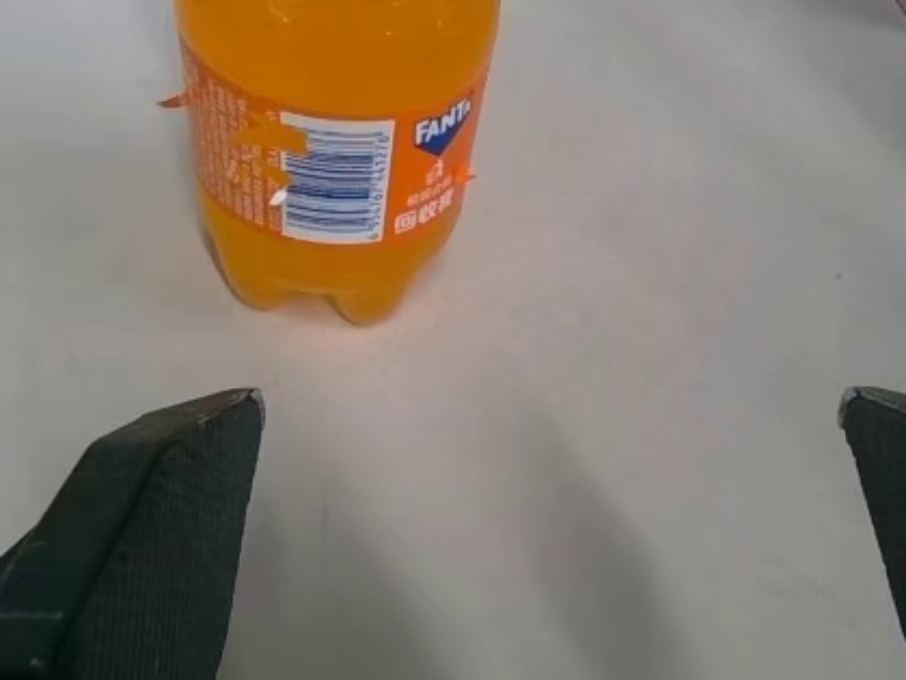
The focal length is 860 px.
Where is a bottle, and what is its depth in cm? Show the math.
Pixel: (337, 96)
Edges: (184, 72), (481, 95)
Span in the image = √((481 − 184)² + (95 − 72)²) = 298 px
Actual span ≈ 4.8 cm
Depth = focal length × actual span / span in the image = 860 × 4.8 / 298 = 13.9 cm
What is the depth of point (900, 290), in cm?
22.3
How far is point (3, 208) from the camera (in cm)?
18.8
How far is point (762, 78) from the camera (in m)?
0.275
